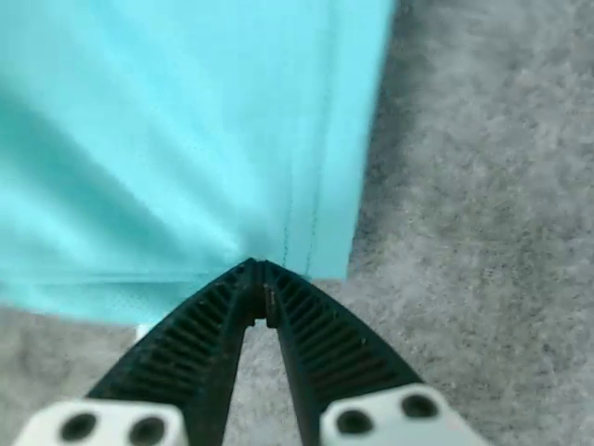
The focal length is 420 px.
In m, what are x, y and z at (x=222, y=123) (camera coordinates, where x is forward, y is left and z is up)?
(0.124, 0.020, 0.028)

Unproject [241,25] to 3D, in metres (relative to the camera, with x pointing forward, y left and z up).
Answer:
(0.115, 0.013, 0.052)

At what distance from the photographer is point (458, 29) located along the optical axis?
11.7 centimetres

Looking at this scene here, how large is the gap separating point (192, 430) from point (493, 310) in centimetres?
11.2

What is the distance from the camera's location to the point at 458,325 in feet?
0.485

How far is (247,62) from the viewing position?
0.387 ft

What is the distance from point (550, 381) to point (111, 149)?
173 millimetres

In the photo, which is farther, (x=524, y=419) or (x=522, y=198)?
(x=524, y=419)

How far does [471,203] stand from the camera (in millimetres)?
133

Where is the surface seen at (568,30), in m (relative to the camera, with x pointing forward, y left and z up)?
(0.117, -0.077, 0.052)

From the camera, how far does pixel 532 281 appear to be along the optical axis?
142mm

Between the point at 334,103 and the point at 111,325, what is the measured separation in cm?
10.2

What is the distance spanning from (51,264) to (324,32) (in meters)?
0.110

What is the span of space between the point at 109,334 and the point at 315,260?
2.92 inches

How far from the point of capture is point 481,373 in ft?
0.507

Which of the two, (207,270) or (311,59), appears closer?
(311,59)

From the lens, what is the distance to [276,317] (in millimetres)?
116

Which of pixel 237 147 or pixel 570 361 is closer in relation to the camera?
pixel 237 147

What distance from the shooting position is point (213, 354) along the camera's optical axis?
93 mm

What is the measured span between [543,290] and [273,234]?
0.307 ft

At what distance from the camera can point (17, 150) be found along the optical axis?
0.413 feet
